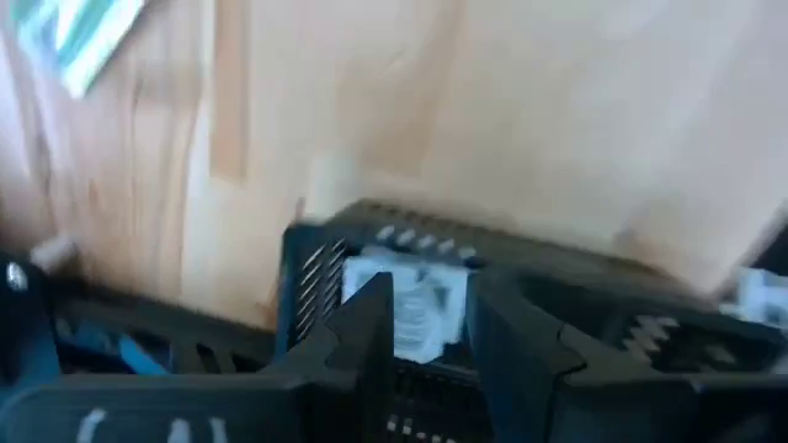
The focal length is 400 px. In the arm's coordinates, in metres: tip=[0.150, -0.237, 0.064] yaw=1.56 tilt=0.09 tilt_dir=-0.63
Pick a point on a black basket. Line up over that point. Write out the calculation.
Black basket: pixel (319, 266)
Spot straight below the gripper: (432, 257)
Gap right in the image ≈ -0.038 m
Gap up in the image ≈ -0.005 m
Image right, in the arm's axes = (cos(yaw), sin(yaw)) = (cos(1.56), sin(1.56)) = (0.011, 1.000)
Image up, in the arm's axes = (-sin(yaw), cos(yaw)) = (-1.000, 0.011)
Move = gap right × image right + gap up × image up = -0.038 × (0.011, 1.000) + (-0.005) × (-1.000, 0.011) = (0.005, -0.038) m
New position = tip + move = (0.150, -0.237) + (0.005, -0.038) = (0.155, -0.275) m
Length of the move = √(0.005² + (-0.038)²) = 0.038 m
Lined up already (within 0.02 m)? 0.038 ≥ 0.02, so no
